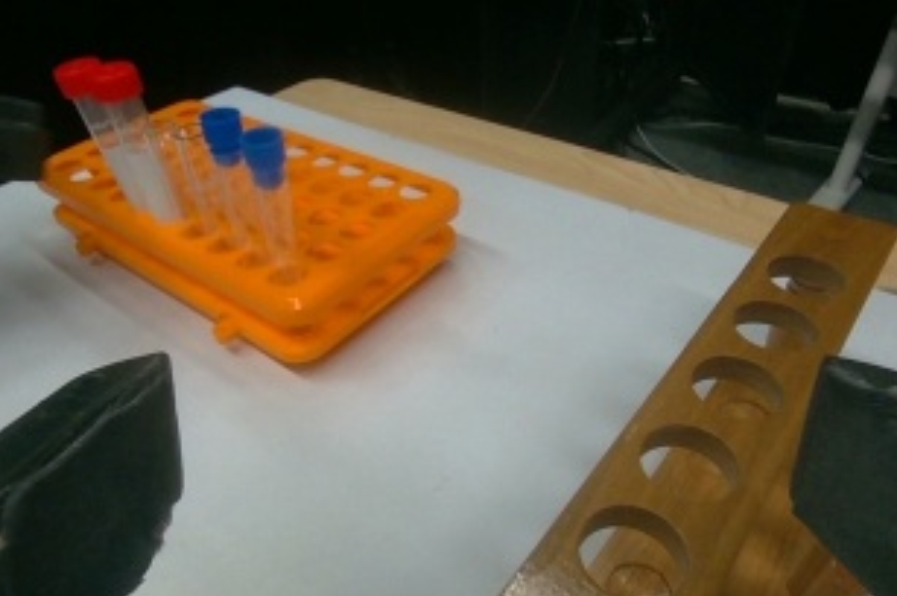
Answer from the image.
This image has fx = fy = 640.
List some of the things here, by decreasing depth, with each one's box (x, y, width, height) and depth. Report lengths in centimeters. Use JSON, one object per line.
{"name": "orange test tube rack", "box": [38, 129, 421, 236], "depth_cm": 31.2}
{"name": "blue-capped test tube", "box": [91, 61, 90, 161], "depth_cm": 27.4}
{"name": "blue-capped test tube", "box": [199, 108, 55, 140], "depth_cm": 24.6}
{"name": "blue-capped test tube", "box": [243, 126, 61, 157], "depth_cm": 23.5}

